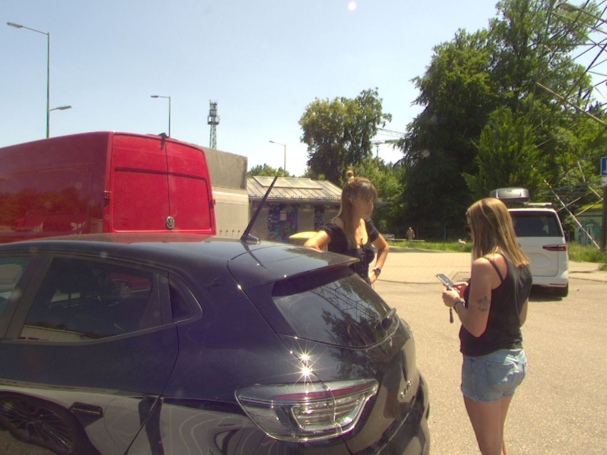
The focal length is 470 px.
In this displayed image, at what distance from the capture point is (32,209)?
526cm

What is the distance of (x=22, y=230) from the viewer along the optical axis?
5314 mm

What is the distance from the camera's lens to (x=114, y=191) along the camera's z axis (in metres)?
4.78

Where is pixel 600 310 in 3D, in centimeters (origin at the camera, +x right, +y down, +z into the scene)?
(537, 145, 932)

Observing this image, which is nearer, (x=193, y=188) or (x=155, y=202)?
(x=155, y=202)

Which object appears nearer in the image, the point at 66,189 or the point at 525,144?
the point at 66,189

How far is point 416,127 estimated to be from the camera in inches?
2130

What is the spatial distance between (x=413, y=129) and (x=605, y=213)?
24496 millimetres

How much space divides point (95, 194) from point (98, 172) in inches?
8.7

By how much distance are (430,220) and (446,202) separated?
464cm

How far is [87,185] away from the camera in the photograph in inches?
190

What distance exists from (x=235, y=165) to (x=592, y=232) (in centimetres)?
3884

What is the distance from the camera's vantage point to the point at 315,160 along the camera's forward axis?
6451 cm

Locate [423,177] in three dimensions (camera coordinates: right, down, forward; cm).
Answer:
(1249, -509, 5188)

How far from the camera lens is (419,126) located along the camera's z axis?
54.3 meters

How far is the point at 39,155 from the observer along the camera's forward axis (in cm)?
532

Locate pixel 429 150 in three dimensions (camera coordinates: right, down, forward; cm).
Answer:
(1514, -902, 5950)

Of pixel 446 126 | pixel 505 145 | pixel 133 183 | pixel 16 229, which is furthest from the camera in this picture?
pixel 446 126

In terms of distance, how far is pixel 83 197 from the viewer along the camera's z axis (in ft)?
15.8

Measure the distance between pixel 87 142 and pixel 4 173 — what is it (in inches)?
67.0

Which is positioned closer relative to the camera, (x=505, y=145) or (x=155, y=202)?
(x=155, y=202)

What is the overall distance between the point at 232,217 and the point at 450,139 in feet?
165

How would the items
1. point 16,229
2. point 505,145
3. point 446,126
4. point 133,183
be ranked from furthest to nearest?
point 446,126 → point 505,145 → point 16,229 → point 133,183
